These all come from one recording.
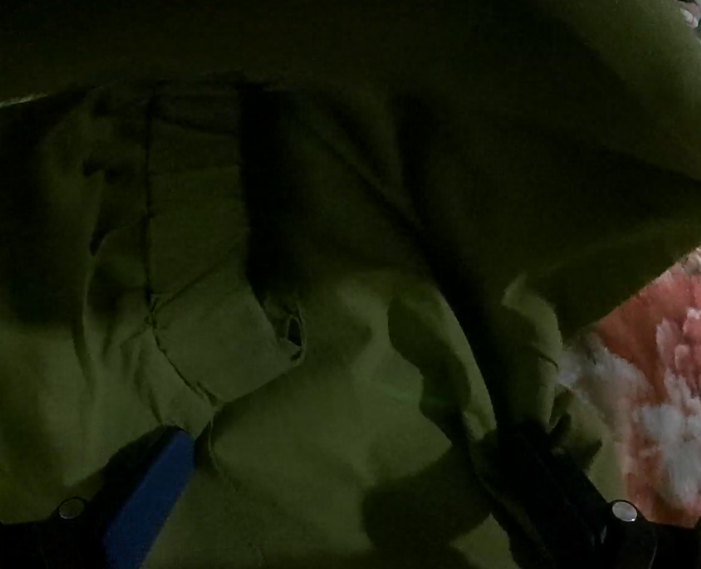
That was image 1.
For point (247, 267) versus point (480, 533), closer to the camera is point (480, 533).
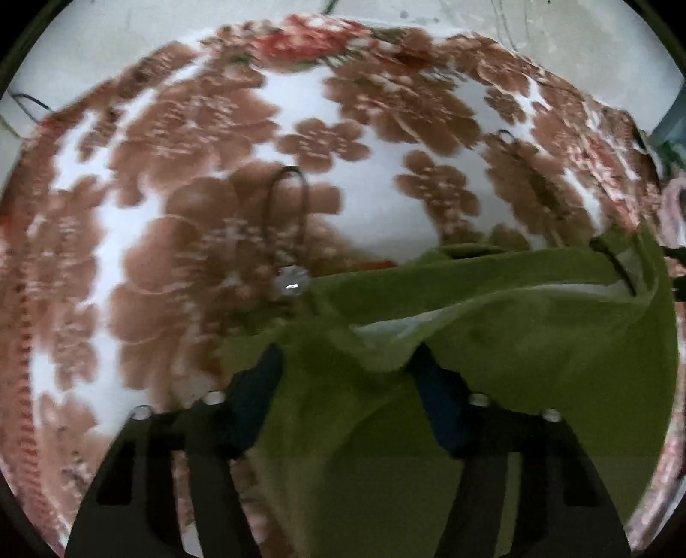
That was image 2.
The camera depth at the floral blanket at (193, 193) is 18.6 cm.
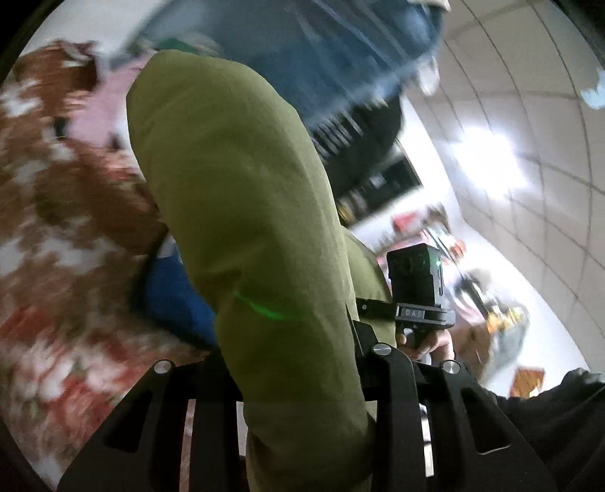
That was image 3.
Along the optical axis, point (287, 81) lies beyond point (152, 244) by 9.0 cm.
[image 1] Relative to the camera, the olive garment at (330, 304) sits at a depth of 10.7 cm.
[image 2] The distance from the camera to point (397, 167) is 22.1 cm.
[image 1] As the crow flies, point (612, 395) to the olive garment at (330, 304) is 10.4 cm.
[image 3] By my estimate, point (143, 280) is 41.8 cm from the camera.
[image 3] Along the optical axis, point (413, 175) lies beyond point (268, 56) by 349.5 cm.
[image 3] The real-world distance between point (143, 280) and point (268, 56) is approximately 75.8 cm.
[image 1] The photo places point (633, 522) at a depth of 5.1 cm.
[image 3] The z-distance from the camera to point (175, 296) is 38.4 cm.
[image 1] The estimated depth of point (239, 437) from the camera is 9.3 cm.
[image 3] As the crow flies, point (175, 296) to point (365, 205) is 459.4 cm.
